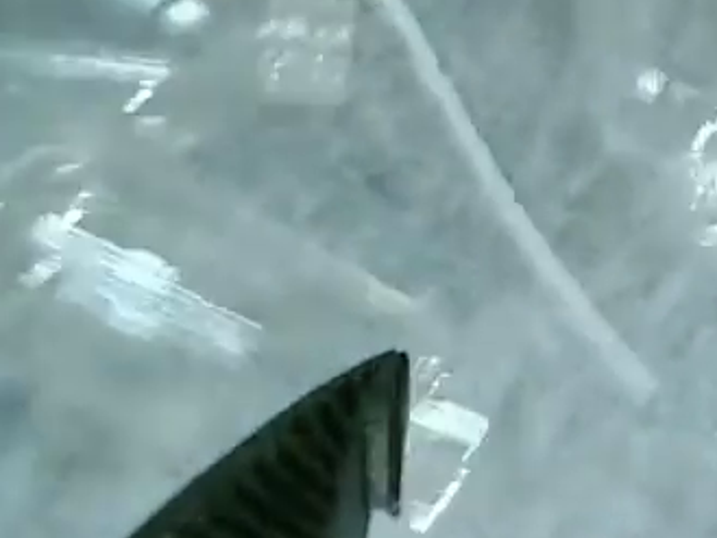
Who's farther from the camera here, pixel (64,380) or pixel (258,493)?
pixel (64,380)
How much farther than pixel (360,465) is pixel (696,412) from the camera?
roughly 10.2 cm
Can you tell how far pixel (600,1) is from the camera?
roughly 18.6 cm
Is pixel (406,299) out past 9 cm from the camera? Write 1 for yes and 0 for no.
1
Could you estimate how far pixel (591,118) is from the camera?
roughly 19.3 cm
